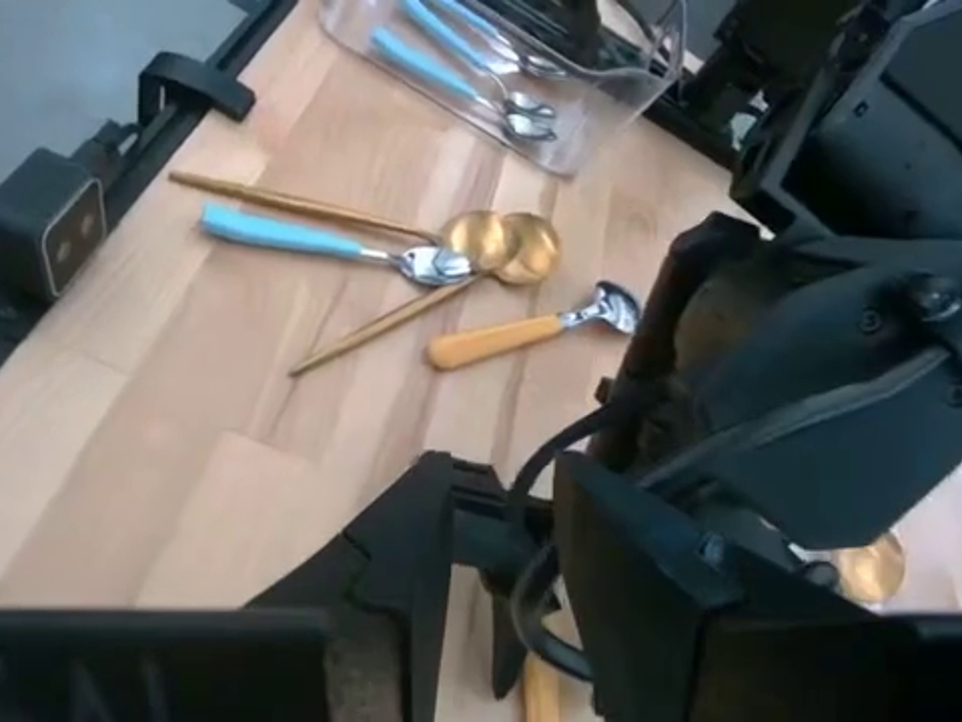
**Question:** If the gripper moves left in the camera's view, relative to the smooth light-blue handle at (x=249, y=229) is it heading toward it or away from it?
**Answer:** toward it

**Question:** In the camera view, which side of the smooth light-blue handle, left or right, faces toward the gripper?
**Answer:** right

